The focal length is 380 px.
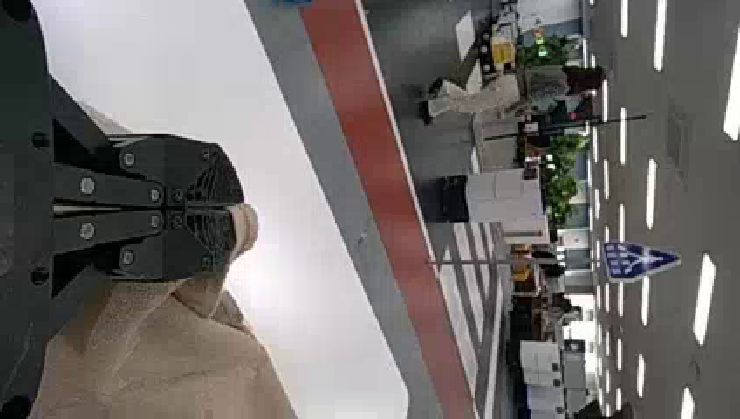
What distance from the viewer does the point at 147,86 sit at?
0.403 metres

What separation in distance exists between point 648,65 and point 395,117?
498.2cm

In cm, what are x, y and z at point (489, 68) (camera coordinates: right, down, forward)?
(263.7, -307.5, 832.6)

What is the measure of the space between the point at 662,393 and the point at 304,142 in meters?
7.213

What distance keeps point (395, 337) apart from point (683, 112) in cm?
457.8

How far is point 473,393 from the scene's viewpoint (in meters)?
4.987

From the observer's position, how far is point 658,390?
20.069 ft

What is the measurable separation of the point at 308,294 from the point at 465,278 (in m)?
4.764

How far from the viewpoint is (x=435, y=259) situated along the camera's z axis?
4.007m

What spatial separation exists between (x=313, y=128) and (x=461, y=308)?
11.450 ft

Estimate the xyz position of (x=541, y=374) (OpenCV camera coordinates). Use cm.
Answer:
(354.0, 343.7, 773.8)

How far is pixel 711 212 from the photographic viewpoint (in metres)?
4.065

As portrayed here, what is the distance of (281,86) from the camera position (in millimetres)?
1905

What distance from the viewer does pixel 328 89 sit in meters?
2.319

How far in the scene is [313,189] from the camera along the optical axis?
0.666m

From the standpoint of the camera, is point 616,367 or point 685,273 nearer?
point 685,273

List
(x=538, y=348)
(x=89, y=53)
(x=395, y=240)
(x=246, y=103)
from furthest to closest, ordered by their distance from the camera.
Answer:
(x=538, y=348), (x=395, y=240), (x=246, y=103), (x=89, y=53)

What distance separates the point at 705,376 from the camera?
4.443 m

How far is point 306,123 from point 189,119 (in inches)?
65.53

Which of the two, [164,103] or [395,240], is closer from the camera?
[164,103]

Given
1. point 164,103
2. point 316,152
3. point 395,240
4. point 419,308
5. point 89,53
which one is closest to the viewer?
point 89,53

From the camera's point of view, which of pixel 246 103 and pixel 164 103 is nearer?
pixel 164 103

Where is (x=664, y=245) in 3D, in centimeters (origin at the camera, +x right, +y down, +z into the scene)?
(442.7, 56.3, 563.6)
